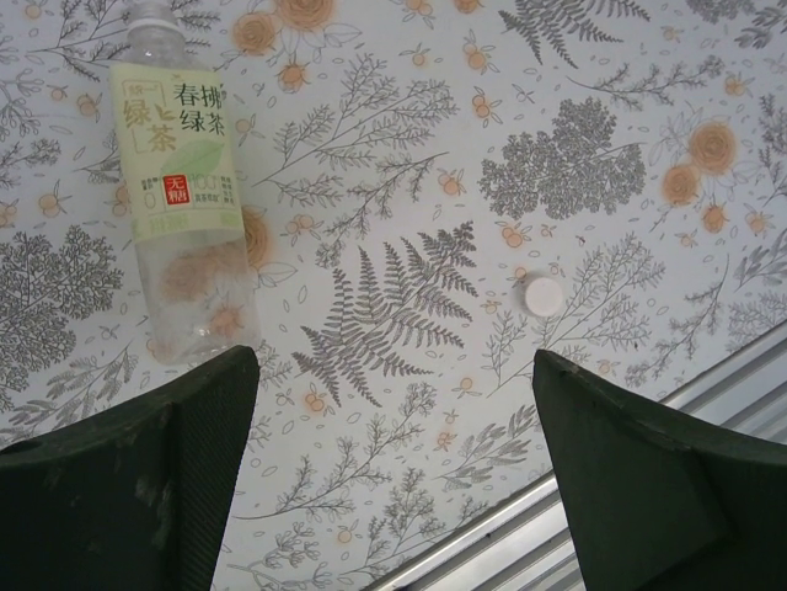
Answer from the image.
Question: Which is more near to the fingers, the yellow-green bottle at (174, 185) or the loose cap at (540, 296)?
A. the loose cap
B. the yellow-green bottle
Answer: B.

